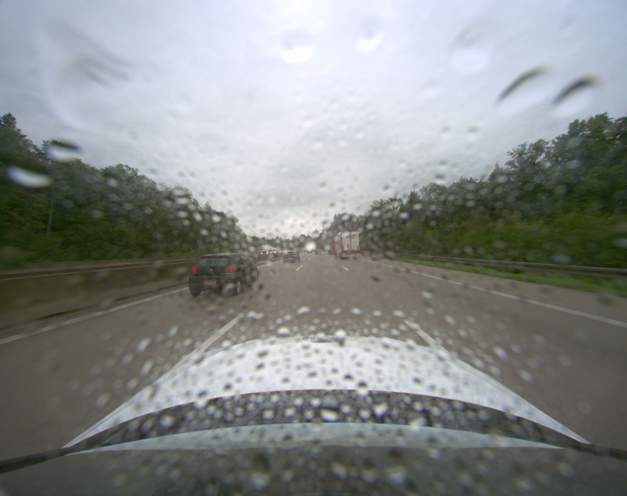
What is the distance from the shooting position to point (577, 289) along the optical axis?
25.9 feet

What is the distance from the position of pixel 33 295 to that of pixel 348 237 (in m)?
28.4

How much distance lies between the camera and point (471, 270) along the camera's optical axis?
13813 millimetres

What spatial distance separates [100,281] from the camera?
7.10 metres

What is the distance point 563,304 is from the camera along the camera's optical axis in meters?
5.98

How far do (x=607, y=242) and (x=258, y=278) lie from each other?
17.3 meters

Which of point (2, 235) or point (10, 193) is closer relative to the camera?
point (2, 235)

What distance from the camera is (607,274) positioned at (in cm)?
763

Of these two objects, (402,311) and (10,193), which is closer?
(402,311)

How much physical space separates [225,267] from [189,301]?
3.97 ft

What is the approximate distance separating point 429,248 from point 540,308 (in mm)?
23410

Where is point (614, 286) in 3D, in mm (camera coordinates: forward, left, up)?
(7657, -9694, -1298)

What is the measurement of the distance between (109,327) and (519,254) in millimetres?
19514

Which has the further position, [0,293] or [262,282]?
[262,282]

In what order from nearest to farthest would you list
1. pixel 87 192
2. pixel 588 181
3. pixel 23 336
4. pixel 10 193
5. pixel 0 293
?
pixel 23 336 < pixel 0 293 < pixel 588 181 < pixel 10 193 < pixel 87 192

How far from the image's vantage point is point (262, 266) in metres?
23.1

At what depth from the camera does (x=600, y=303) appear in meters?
6.03

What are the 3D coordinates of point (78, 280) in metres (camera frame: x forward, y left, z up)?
(6.46, 6.60, -0.92)

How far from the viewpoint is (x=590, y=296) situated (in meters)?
6.83

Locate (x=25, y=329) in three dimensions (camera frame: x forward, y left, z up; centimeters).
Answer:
(507, 631, -176)

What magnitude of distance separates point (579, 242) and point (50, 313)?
20671 millimetres

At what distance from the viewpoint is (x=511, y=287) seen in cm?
837

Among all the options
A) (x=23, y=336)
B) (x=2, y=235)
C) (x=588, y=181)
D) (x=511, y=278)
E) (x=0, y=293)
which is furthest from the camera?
(x=2, y=235)
